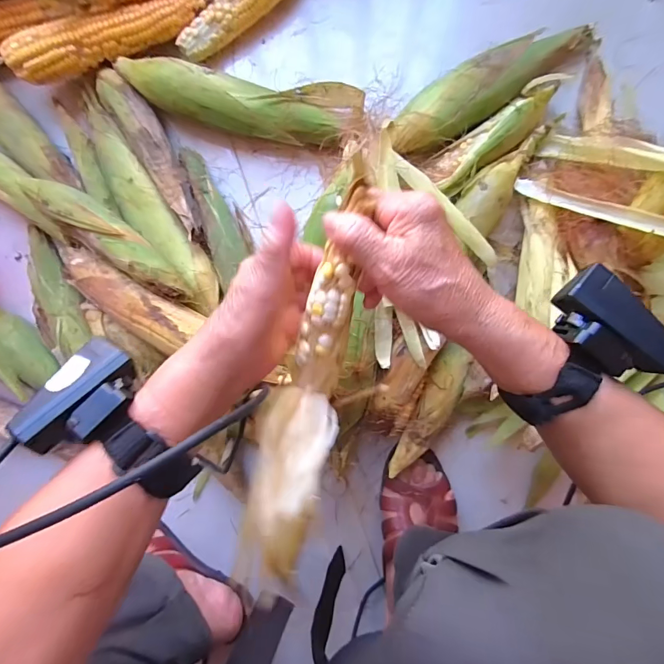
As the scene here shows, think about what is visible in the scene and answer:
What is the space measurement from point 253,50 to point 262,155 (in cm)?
11.5

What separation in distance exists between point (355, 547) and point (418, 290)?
39.8 centimetres

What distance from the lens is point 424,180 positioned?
415 millimetres

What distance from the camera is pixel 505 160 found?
1.394 feet

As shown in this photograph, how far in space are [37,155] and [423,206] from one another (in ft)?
1.476

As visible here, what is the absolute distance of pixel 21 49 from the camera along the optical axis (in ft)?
1.364

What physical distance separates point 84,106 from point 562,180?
1.713 feet

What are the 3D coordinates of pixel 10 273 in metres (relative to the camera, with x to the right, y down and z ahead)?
(-0.393, -0.071, 0.499)

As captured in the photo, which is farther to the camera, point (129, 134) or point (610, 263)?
point (129, 134)

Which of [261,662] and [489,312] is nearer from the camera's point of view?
[489,312]

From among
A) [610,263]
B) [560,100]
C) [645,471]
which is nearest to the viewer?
[645,471]

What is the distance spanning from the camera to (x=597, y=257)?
1.224 feet

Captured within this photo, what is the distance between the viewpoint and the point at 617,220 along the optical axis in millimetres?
354

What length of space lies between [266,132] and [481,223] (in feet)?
0.821

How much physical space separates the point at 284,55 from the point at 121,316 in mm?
815

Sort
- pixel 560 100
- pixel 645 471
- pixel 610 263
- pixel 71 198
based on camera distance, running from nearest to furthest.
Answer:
pixel 645 471
pixel 610 263
pixel 71 198
pixel 560 100

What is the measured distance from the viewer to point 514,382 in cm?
23.4

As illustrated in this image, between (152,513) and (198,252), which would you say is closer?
(152,513)

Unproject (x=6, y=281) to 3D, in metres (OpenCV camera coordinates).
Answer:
(-0.399, -0.061, 0.500)

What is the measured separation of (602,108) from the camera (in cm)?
40.8

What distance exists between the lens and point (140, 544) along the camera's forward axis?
23.4 cm

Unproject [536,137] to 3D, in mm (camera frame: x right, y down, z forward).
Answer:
(217, -206, 421)

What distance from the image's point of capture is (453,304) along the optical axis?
0.741ft
